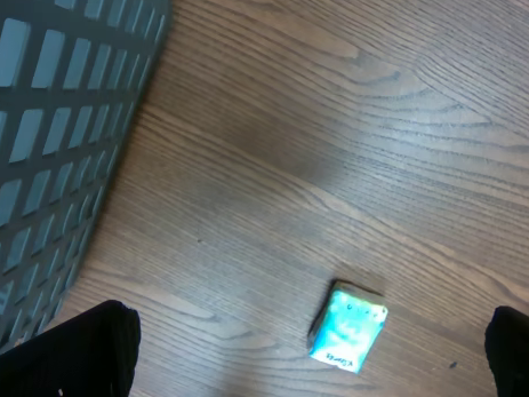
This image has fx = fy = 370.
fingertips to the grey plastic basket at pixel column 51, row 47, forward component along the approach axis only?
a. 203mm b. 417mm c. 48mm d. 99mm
d
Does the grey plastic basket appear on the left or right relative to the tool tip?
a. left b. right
a
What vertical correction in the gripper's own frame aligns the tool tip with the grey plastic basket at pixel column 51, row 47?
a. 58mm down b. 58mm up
b
